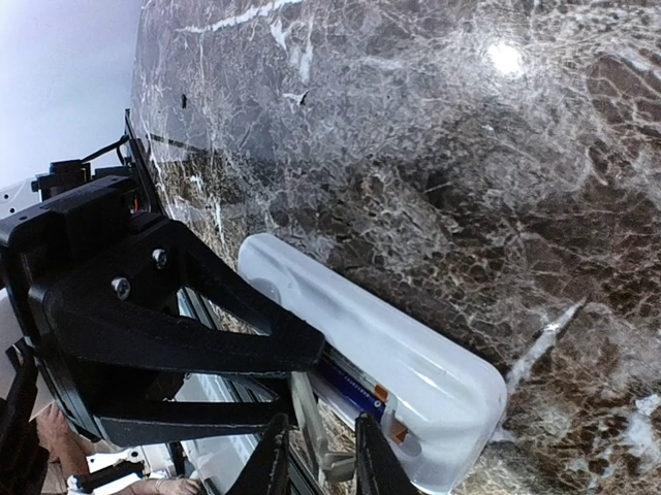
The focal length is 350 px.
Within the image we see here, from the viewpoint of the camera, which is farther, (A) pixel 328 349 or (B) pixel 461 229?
(A) pixel 328 349

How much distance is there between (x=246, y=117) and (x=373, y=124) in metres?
0.091

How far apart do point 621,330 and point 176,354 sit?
4.32 inches

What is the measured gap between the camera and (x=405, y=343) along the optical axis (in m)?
0.090

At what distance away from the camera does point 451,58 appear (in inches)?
3.14

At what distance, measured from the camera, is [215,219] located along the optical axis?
0.228 metres

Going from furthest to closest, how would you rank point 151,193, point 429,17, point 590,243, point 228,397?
point 151,193 > point 228,397 > point 429,17 > point 590,243

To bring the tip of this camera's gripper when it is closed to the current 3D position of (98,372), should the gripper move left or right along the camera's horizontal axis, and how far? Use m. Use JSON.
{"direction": "left", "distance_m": 0.078}

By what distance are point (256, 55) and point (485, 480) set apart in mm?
203

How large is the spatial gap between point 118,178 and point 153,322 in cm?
6.8

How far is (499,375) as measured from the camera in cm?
8.1

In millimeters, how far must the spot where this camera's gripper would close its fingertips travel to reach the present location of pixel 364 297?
41

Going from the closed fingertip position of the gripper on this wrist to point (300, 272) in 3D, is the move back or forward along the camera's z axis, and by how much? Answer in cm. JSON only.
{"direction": "forward", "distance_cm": 3.0}

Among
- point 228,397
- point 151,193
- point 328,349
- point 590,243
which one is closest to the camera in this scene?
point 590,243

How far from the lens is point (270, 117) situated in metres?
0.154

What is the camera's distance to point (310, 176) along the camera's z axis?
0.138 metres

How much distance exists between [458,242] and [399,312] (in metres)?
0.027

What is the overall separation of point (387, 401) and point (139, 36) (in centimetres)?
55.3

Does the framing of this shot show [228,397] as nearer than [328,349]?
No

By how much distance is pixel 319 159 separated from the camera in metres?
0.131

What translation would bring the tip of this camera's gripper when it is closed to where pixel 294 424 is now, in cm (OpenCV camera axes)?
(-0.9, 0.6, 1.3)

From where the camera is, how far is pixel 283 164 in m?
0.152

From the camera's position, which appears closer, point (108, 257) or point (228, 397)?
point (108, 257)

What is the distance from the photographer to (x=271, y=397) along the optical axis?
120 mm

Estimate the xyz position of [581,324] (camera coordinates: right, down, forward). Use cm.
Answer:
(6.0, 1.7, 6.4)

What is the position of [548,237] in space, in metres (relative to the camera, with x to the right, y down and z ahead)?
(0.052, -0.002, 0.069)

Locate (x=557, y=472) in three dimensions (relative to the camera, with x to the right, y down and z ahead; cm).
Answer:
(6.5, 6.2, 6.9)
